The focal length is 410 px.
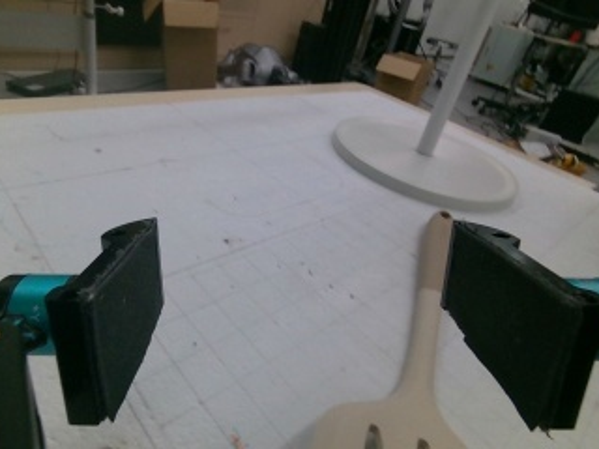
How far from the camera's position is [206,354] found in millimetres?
196

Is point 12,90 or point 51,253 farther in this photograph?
point 12,90

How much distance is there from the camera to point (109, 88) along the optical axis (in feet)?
7.304

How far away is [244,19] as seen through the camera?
302.2 cm

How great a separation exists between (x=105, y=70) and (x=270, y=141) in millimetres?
2408

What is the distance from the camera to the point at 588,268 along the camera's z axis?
36.8cm

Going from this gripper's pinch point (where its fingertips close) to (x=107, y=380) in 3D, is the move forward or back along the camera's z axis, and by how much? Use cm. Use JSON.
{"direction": "back", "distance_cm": 4.7}

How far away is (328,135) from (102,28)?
7.629ft

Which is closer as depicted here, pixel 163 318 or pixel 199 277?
pixel 163 318

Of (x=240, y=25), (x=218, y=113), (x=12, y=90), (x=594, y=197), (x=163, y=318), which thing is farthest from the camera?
(x=240, y=25)

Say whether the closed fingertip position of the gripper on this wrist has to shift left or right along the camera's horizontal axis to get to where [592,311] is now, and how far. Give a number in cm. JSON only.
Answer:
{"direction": "right", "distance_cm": 4.6}

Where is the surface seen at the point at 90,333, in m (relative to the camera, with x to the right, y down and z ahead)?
(-0.034, 0.018, 0.064)

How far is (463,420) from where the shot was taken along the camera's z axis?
0.667 ft

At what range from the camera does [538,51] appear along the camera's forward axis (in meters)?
3.740

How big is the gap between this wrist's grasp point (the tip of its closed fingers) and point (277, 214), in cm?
20.6

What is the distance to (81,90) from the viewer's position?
197.8 cm

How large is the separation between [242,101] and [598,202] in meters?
0.453

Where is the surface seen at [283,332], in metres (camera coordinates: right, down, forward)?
(-0.009, 0.058, 0.220)

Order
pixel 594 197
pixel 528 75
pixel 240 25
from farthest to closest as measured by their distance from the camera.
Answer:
1. pixel 528 75
2. pixel 240 25
3. pixel 594 197

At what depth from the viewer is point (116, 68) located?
2404 millimetres

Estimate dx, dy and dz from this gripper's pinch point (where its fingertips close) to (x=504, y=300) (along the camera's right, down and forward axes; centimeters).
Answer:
(4.1, 0.8, -3.0)

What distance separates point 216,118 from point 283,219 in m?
0.202

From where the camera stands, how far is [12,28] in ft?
5.445

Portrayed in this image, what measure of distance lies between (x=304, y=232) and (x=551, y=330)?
0.238 m

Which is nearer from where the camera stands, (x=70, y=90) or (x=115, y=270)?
(x=115, y=270)

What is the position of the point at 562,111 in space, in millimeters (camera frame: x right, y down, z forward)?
(2107, -914, 3449)

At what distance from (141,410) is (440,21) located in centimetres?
461.5
